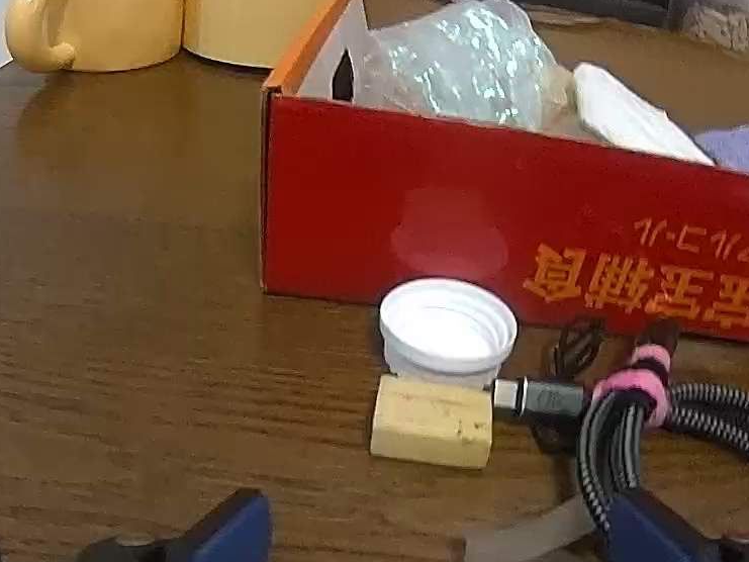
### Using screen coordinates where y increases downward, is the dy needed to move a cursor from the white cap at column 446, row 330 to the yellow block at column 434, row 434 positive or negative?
positive

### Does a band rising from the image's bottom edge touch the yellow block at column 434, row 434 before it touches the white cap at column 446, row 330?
yes

